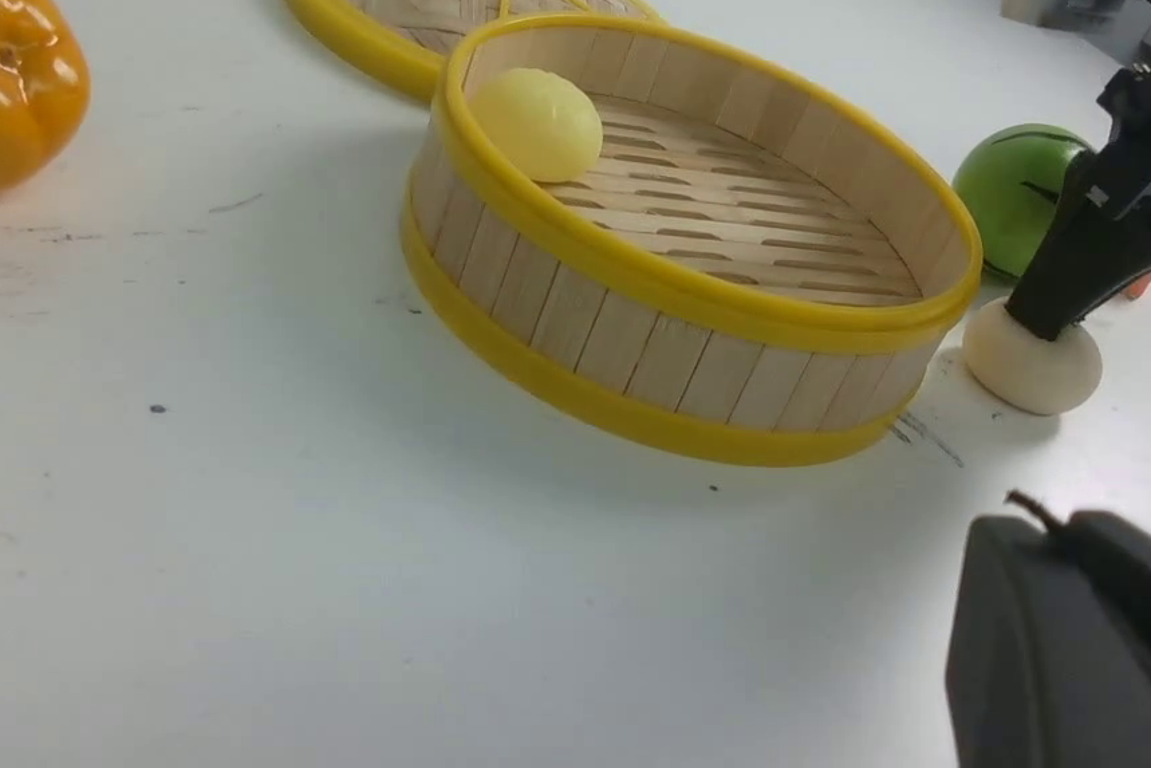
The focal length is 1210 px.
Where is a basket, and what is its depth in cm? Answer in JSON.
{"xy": [718, 290], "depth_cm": 38.0}
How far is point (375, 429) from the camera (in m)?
0.378
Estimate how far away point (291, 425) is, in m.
0.369
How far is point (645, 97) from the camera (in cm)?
55.5
